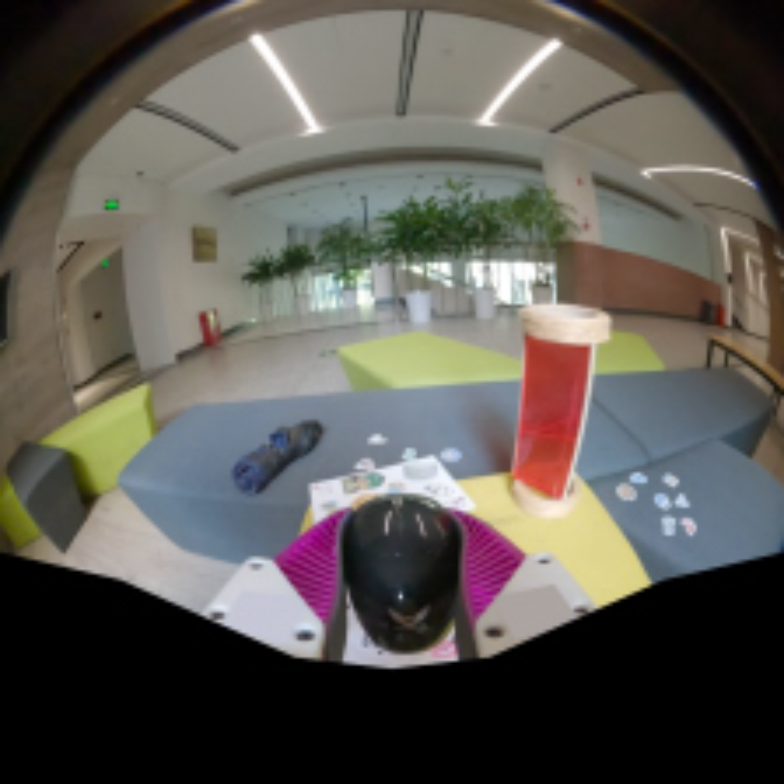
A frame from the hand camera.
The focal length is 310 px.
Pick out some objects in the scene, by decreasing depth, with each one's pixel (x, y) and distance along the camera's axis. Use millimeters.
green potted plant: [292, 260]; 5579 mm
green potted plant: [260, 274]; 5570 mm
green potted plant: [341, 246]; 5537 mm
red fire extinguisher box: [208, 320]; 4378 mm
framed picture: [204, 239]; 4214 mm
green ottoman: [407, 358]; 1165 mm
folded blue umbrella: [250, 474]; 501 mm
small sticker: [624, 491]; 390 mm

